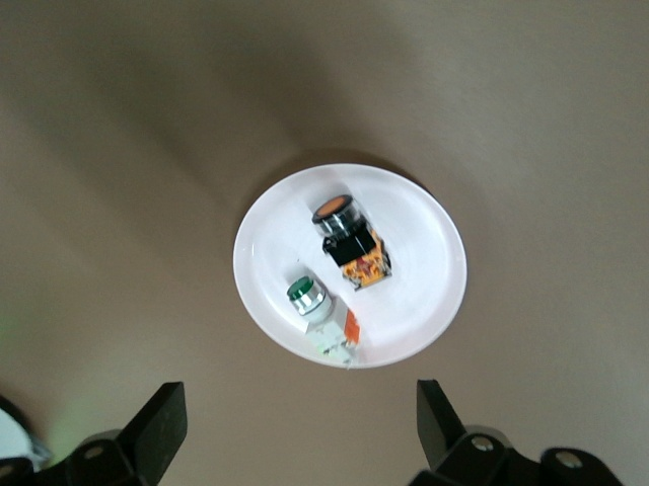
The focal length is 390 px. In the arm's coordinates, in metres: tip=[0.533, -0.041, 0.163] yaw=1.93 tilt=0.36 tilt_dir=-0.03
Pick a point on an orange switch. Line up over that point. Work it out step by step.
Orange switch: pixel (348, 242)
Going straight down, the gripper lands at: (336, 247)
Gap right in the picture ≈ 0.009 m
Gap up in the picture ≈ 0.004 m
Picture right, in the arm's axes = (cos(yaw), sin(yaw)) = (cos(1.93), sin(1.93)) = (-0.352, 0.936)
Picture up, in the arm's axes = (-sin(yaw), cos(yaw)) = (-0.936, -0.352)
Move = gap right * picture right + gap up * picture up = 0.009 * (-0.352, 0.936) + 0.004 * (-0.936, -0.352) = (-0.007, 0.007) m
Goal = tip + move = (0.533, -0.041) + (-0.007, 0.007) = (0.526, -0.034) m
Length of the move = sqrt((-0.007)^2 + 0.007^2) = 0.010 m
Lined up already (within 0.02 m)? 0.010 < 0.02, so yes
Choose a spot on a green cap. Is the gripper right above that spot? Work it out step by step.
Green cap: pixel (316, 309)
Going straight down, the gripper lands at: (336, 247)
Gap right in the picture ≈ -0.015 m
Gap up in the picture ≈ -0.058 m
Picture right, in the arm's axes = (cos(yaw), sin(yaw)) = (cos(1.93), sin(1.93)) = (-0.352, 0.936)
Picture up, in the arm's axes = (-sin(yaw), cos(yaw)) = (-0.936, -0.352)
Move = gap right * picture right + gap up * picture up = -0.015 * (-0.352, 0.936) + (-0.058) * (-0.936, -0.352) = (0.060, 0.006) m
Goal = tip + move = (0.533, -0.041) + (0.060, 0.006) = (0.593, -0.035) m
Length of the move = sqrt(0.060^2 + 0.006^2) = 0.060 m
Lined up (within 0.02 m)? 0.060 >= 0.02, so no
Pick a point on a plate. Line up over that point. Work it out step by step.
Plate: pixel (426, 254)
Going straight down, the gripper lands at: (336, 247)
Gap right in the picture ≈ 0.069 m
Gap up in the picture ≈ -0.015 m
Picture right, in the arm's axes = (cos(yaw), sin(yaw)) = (cos(1.93), sin(1.93)) = (-0.352, 0.936)
Picture up, in the arm's axes = (-sin(yaw), cos(yaw)) = (-0.936, -0.352)
Move = gap right * picture right + gap up * picture up = 0.069 * (-0.352, 0.936) + (-0.015) * (-0.936, -0.352) = (-0.010, 0.070) m
Goal = tip + move = (0.533, -0.041) + (-0.010, 0.070) = (0.523, 0.029) m
Length of the move = sqrt((-0.010)^2 + 0.070^2) = 0.071 m
Lined up already (within 0.02 m)? 0.071 >= 0.02, so no
